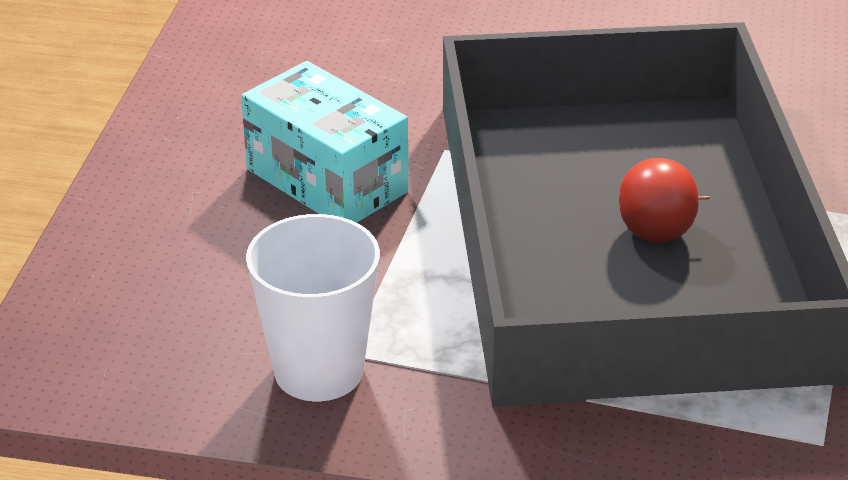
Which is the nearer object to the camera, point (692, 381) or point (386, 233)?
point (692, 381)

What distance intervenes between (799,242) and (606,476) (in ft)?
0.91

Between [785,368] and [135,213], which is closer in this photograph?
[785,368]

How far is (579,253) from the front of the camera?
1411 mm

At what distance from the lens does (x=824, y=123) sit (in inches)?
61.34

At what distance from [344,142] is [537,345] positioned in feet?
0.85

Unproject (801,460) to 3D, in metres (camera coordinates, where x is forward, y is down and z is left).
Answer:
(1.235, 0.151, -0.259)

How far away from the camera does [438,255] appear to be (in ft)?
4.63

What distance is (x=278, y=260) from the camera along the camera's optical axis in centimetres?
127.9

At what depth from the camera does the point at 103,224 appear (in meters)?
1.45

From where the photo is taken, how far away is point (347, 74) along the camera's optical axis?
1.62 m

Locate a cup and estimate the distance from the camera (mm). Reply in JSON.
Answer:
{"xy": [315, 325], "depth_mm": 1223}

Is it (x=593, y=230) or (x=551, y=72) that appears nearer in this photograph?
(x=593, y=230)

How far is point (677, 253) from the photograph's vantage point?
1.41 metres

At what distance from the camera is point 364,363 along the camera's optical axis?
4.256 ft

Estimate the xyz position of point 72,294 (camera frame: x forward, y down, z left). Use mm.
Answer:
(1378, 42, 269)

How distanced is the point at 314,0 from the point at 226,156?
0.871ft

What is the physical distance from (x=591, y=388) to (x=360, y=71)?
0.47 m
